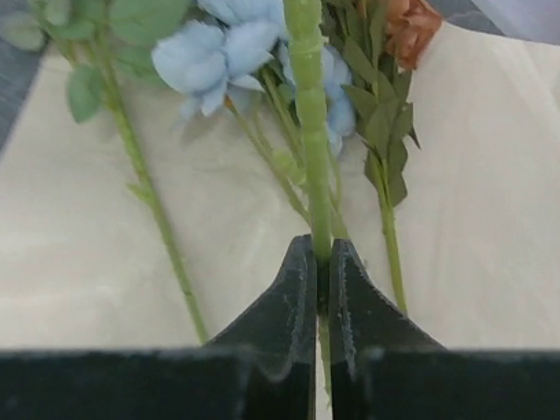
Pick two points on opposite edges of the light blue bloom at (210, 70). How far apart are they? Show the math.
Real size: about 5.1 cm
Edge pixels: (157, 70), (257, 70)
Apparent size = 257 - 157 = 100 px
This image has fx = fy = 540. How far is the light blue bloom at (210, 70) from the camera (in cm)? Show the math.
Distance from the camera = focal length * real size / apparent size = 540 * 5.1 / 100 = 27.5 cm
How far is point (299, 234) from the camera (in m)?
0.316
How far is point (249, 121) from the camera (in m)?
0.318
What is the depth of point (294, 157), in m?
0.322
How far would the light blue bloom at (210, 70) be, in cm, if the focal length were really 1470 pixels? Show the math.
Distance from the camera = focal length * real size / apparent size = 1470 * 5.1 / 100 = 75.0 cm
